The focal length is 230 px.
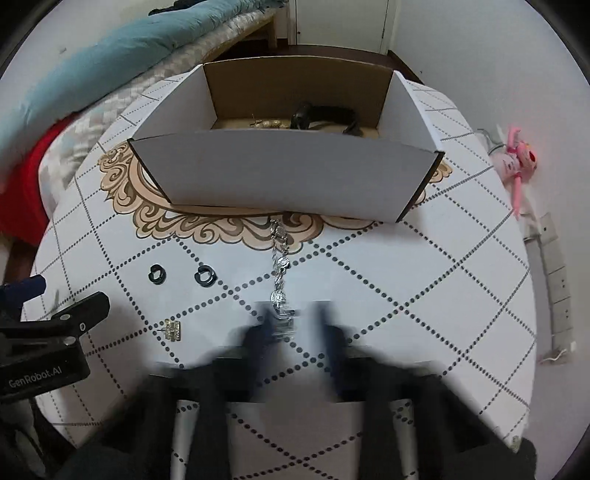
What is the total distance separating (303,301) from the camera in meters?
0.131

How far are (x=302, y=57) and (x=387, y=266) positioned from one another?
0.179 metres

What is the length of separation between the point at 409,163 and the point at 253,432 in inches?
6.69

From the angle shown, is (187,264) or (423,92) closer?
(187,264)

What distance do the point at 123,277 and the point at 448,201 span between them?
271mm

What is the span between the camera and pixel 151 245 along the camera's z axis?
14.7cm

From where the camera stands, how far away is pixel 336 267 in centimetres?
13.9

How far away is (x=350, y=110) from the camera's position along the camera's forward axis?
0.588 feet

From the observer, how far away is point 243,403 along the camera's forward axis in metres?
0.106

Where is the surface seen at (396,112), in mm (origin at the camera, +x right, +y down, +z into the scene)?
(79, -106, 138)

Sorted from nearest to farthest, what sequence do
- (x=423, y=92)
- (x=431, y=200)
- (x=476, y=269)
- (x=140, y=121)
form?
(x=140, y=121), (x=476, y=269), (x=431, y=200), (x=423, y=92)

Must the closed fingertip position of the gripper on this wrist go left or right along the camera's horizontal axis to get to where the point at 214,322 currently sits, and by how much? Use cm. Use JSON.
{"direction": "left", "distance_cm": 4.8}

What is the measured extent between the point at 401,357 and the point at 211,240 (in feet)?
0.471

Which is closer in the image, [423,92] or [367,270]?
[367,270]

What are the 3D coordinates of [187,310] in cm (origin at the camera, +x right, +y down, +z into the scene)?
(-6.6, 3.7, 12.8)

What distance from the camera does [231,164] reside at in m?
0.117

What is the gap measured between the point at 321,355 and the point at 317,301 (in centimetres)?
3.2

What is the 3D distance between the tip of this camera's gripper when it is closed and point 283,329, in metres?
0.012

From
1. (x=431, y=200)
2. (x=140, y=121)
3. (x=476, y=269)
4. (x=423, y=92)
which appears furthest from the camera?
(x=423, y=92)

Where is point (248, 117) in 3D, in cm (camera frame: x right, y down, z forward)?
(-4.5, -13.5, 19.9)

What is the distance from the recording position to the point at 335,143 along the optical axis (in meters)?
0.097

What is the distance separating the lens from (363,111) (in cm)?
17.9

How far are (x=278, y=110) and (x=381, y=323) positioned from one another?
202 mm

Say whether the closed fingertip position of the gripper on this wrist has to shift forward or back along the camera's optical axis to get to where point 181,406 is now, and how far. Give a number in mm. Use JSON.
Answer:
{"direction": "back", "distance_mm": 27}

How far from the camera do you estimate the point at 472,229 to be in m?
0.149

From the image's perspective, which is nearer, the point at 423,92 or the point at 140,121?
the point at 140,121

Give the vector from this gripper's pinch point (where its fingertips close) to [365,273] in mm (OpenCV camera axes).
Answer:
(44, -23, 8)
